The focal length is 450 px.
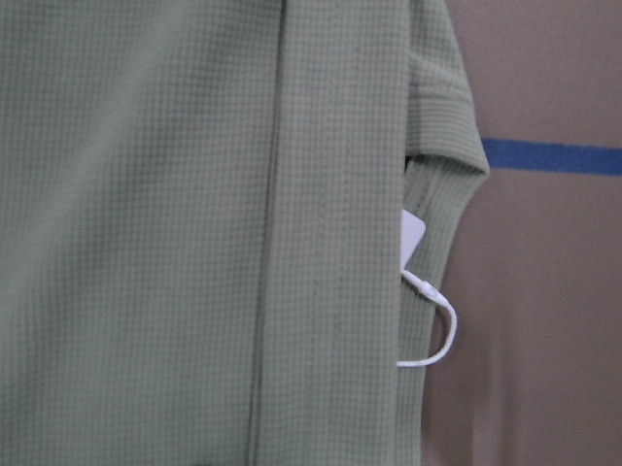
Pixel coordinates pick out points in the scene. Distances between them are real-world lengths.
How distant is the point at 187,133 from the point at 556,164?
124 millimetres

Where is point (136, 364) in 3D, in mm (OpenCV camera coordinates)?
(-52, 39, 133)

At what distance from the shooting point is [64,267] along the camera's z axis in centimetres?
13.1

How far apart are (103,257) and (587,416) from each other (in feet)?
0.558

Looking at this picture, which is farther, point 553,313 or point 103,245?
point 553,313

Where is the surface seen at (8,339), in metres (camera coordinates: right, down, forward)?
(-0.087, 0.031, 0.129)

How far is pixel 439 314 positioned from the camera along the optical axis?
0.150 m

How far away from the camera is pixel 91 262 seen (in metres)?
0.132

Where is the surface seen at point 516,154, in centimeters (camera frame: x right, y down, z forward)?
(7.0, -2.6, 15.3)

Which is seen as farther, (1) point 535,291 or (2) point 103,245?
(1) point 535,291

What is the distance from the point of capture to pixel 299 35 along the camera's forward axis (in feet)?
0.451

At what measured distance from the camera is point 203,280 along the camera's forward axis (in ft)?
0.445

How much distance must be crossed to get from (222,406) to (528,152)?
130 mm

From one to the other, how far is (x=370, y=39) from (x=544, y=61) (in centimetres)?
6.4

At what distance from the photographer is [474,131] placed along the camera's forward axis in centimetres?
14.4

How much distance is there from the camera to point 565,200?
0.155m

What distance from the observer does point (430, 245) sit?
146 millimetres

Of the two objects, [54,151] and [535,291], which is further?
[535,291]

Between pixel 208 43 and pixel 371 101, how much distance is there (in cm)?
5.3

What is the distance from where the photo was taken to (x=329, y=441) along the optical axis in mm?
140
